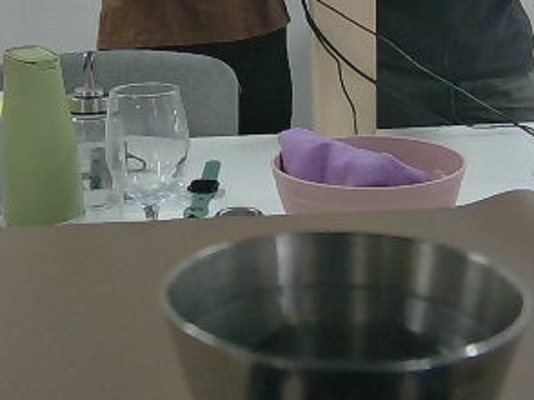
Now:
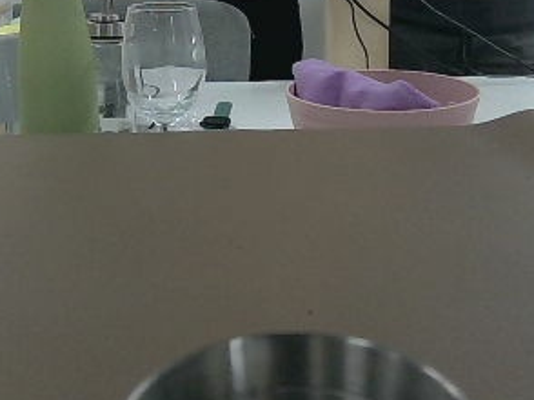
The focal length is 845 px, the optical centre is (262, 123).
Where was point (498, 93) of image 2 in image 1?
[486, 146]
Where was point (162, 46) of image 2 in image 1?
[145, 122]
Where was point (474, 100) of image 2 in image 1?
[460, 172]
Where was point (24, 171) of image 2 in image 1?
[5, 275]
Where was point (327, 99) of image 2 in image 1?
[313, 172]
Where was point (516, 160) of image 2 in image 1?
[500, 252]
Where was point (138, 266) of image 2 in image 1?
[117, 395]
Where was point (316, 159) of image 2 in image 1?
hidden
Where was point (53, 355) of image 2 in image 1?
out of view
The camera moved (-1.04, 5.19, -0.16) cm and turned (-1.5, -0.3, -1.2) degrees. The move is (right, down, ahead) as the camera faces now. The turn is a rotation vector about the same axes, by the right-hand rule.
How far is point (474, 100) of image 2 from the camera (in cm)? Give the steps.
Same point in image 1: (460, 172)
Lens distortion: small
Without the rotation = (460, 172) rotated by (1.5, 0.3, 1.2) degrees = (464, 154)
Parallax in y = 154 − 100 = 54 px
Pixels from centre = 154 − 123 = 31 px
Depth = (focal length × move down − pixels from centre × move ahead) ÷ parallax = (845 × 5.19 − 31 × (-0.16)) ÷ 54 = (4385.55 − (-4.96)) ÷ 54 = 4390.51 ÷ 54 = 81.3 cm
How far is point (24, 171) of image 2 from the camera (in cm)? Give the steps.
Same point in image 1: (5, 275)
Lens distortion: small
Without the rotation = (5, 275) rotated by (1.5, 0.3, 1.2) degrees = (8, 247)
Parallax in y = 247 − 171 = 76 px
Pixels from centre = 247 − 123 = 124 px
Depth = (focal length × move down − pixels from centre × move ahead) ÷ parallax = (845 × 5.19 − 124 × (-0.16)) ÷ 76 = (4385.55 − (-19.84)) ÷ 76 = 4405.39 ÷ 76 = 58.0 cm
